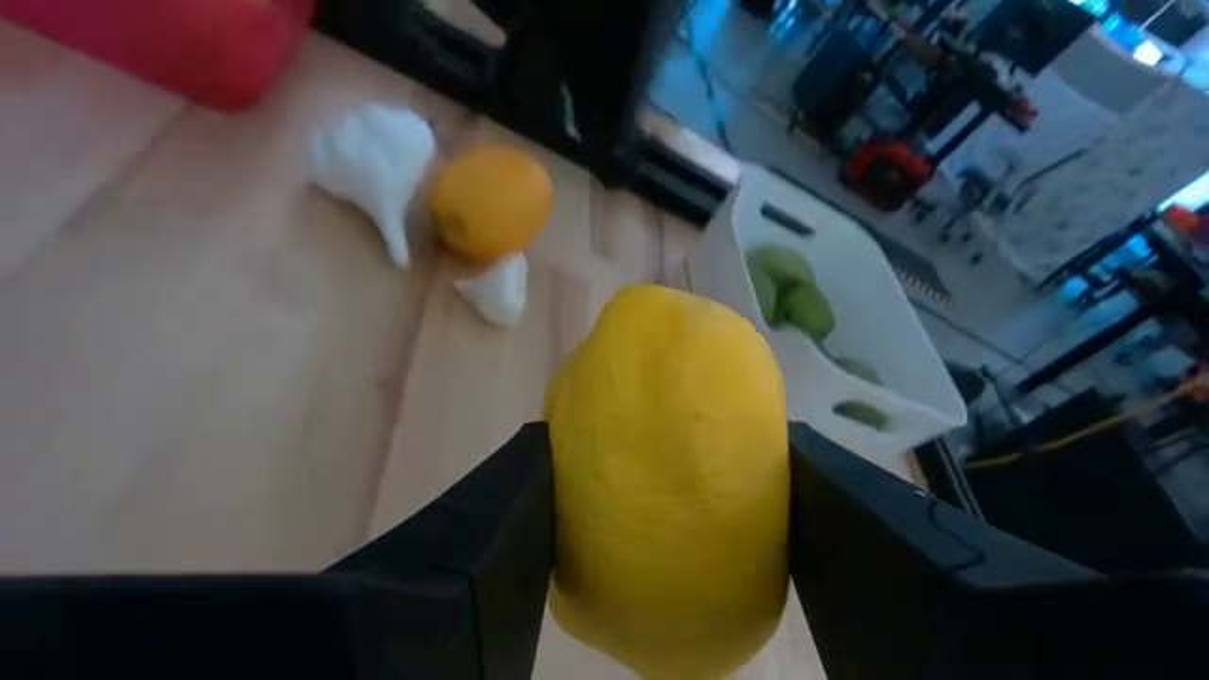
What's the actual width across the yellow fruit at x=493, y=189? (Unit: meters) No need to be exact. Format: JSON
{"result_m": 0.07}
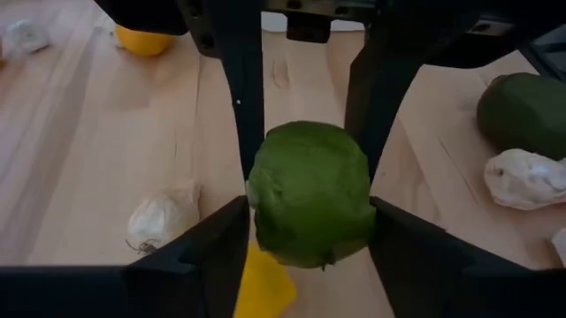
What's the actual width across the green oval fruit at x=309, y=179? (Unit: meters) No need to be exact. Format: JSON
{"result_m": 0.04}
